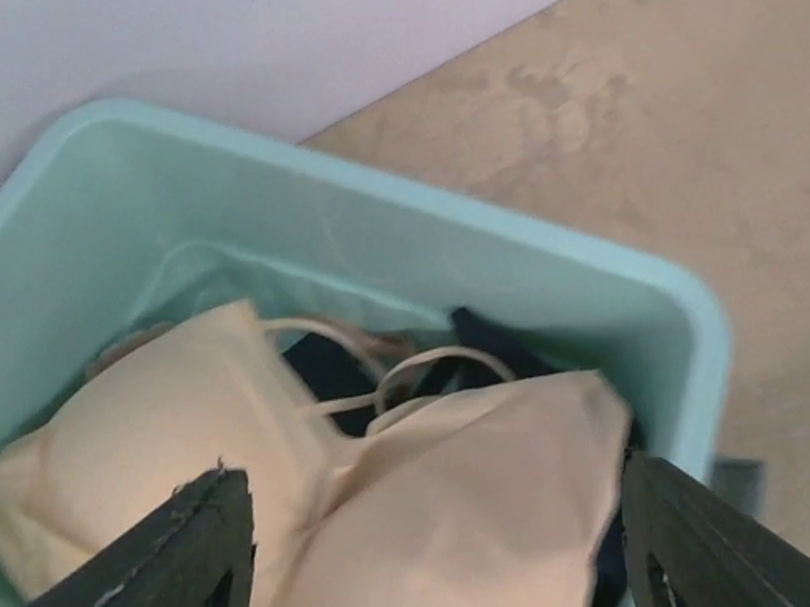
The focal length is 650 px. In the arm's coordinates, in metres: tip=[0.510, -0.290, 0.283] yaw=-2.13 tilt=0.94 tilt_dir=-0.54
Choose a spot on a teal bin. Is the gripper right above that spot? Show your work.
Teal bin: pixel (143, 213)
Going straight down, the gripper lands at: (451, 561)
Gap right in the picture ≈ -0.154 m
Gap up in the picture ≈ 0.167 m
Picture right, in the arm's axes = (cos(yaw), sin(yaw)) = (cos(-2.13), sin(-2.13)) = (-0.531, -0.848)
Picture up, in the arm's axes = (-sin(yaw), cos(yaw)) = (0.848, -0.531)
Move = gap right · picture right + gap up · picture up = -0.154 · (-0.531, -0.848) + 0.167 · (0.848, -0.531) = (0.223, 0.042) m
New position = tip + move = (0.510, -0.290) + (0.223, 0.042) = (0.733, -0.248) m
Distance to move = √(0.223² + 0.042²) = 0.227 m
Lined up (within 0.02 m)? 0.227 ≥ 0.02, so no
